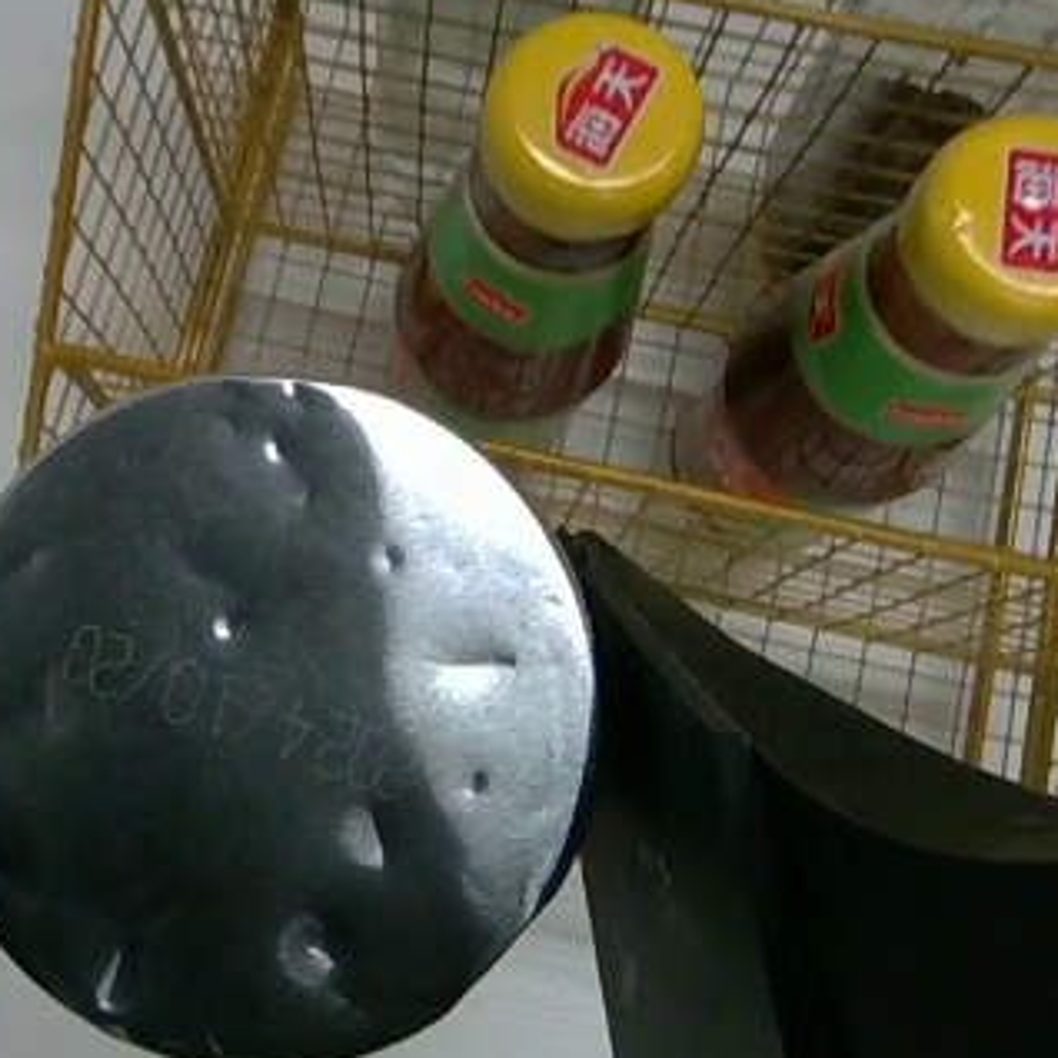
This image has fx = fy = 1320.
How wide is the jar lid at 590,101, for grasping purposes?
The jar lid at 590,101: about 3.2 centimetres.
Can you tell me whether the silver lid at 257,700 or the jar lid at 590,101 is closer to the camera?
The silver lid is closer to the camera.
